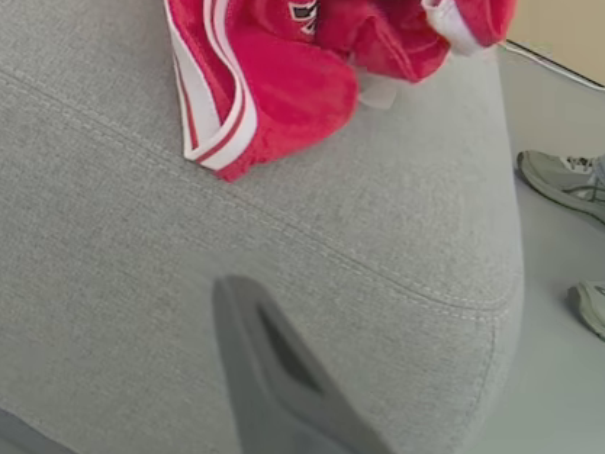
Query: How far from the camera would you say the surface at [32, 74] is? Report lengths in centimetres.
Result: about 33.3 cm
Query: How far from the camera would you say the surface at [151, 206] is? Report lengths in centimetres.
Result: about 34.4 cm
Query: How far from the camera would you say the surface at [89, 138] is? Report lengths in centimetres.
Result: about 33.7 cm
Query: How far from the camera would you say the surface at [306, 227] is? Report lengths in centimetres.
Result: about 36.0 cm
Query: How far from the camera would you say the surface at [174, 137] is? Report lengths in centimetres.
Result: about 34.8 cm
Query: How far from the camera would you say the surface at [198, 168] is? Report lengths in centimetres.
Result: about 34.7 cm
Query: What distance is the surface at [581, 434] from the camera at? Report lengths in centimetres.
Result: about 89.8 cm
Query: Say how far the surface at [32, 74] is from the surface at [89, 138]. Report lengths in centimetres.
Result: about 4.4 cm
